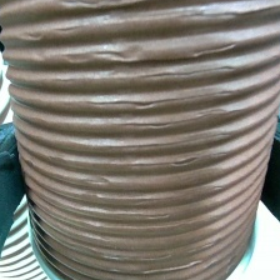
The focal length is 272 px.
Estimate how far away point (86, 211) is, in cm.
6.6
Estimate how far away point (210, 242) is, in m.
0.07
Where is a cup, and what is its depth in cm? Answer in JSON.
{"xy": [150, 116], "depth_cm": 5.4}
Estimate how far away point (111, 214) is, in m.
0.06
